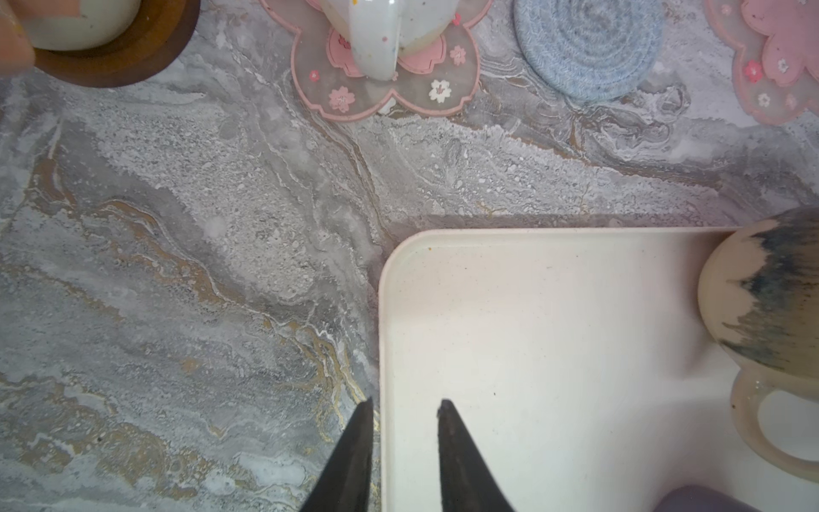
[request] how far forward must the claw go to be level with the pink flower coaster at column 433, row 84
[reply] Looks like 14.9 cm.
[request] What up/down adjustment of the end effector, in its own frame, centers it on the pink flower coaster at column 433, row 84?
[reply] Move 9.5 cm up.
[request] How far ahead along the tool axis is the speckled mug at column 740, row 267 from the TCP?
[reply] The speckled mug at column 740, row 267: 7.5 cm.
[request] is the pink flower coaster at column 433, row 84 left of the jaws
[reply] nope
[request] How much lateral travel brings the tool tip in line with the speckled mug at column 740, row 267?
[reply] 18.9 cm to the right.
